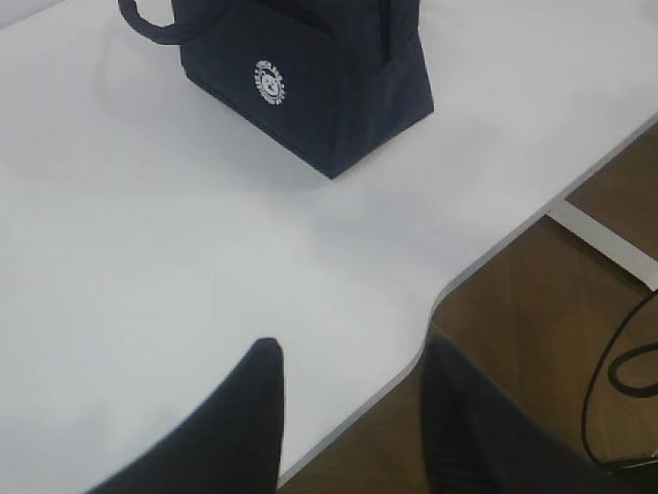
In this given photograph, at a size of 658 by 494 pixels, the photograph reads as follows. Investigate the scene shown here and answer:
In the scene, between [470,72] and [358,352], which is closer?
[358,352]

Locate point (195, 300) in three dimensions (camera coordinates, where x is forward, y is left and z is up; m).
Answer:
(0.410, 0.095, -0.038)

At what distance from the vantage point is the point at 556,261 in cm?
116.7

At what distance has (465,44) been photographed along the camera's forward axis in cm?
53.6

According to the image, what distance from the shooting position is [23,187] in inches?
19.40

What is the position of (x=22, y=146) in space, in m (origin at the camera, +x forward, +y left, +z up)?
(0.523, 0.278, 0.092)

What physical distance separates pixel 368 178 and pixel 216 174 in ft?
0.421

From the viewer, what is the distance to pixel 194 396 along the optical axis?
0.370 meters

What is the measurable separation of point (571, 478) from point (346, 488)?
0.984 metres

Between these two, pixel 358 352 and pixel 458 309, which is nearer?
pixel 358 352

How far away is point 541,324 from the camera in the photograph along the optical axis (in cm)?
109.7

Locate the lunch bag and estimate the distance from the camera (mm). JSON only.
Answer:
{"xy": [307, 64], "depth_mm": 394}

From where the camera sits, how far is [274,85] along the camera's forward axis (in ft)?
1.434

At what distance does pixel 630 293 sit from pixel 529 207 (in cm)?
82.5

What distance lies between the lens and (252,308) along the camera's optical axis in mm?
402

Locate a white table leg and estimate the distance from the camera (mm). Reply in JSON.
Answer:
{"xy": [606, 241], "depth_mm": 1158}

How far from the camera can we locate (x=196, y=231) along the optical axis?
1.463ft

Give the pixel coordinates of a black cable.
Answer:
(634, 390)

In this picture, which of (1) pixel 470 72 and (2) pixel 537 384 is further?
(2) pixel 537 384

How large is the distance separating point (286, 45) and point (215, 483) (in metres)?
0.369
